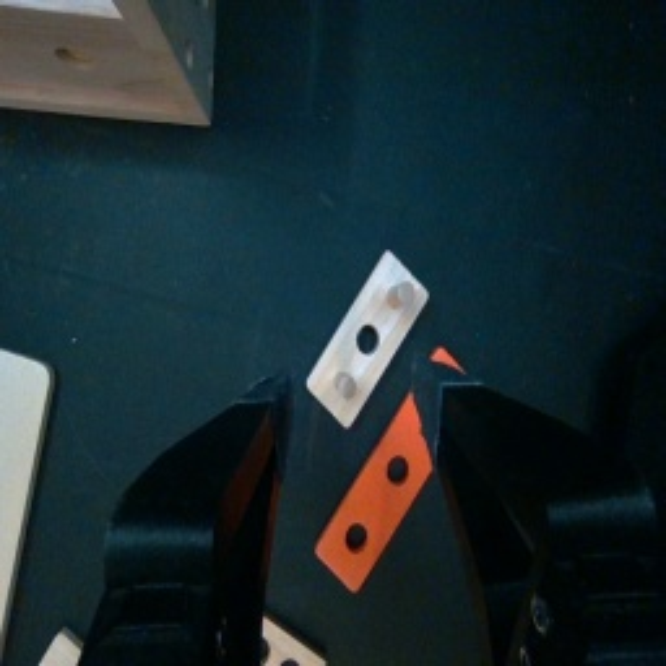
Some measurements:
Question: How far does the orange strip at (378, 487) sit from the pale strip at (368, 342)? Use cm. Roughly is fine. Write numbers in words.
Answer: Six centimetres.

Question: does the orange strip at (378, 487) sit further than 16 centimetres away from the lens
(yes/no)
Answer: Yes.

Question: What's the distance to the pale strip at (368, 342) from the camera position? Use cm. Roughly is fine. Write numbers in words.
Answer: Twenty-four centimetres.

Question: Next, the distance between the spot at (474, 196) and the spot at (630, 232). Use cm. Roughly is fine. Write numbers in words.
Answer: Ten centimetres.

Question: Does the spot at (6, 453) fall at a range of less than 48 centimetres from the camera? (yes/no)
Answer: Yes.

Question: Please report the distance between the lens and the spot at (490, 40). Use cm. Roughly is fine. Write numbers in words.
Answer: Twenty-four centimetres.

Question: What's the as-the-crow-flies distance from the spot at (386, 24) to the spot at (303, 433)? Use cm. Roughly is fine. Write numbers in words.
Answer: Nineteen centimetres.

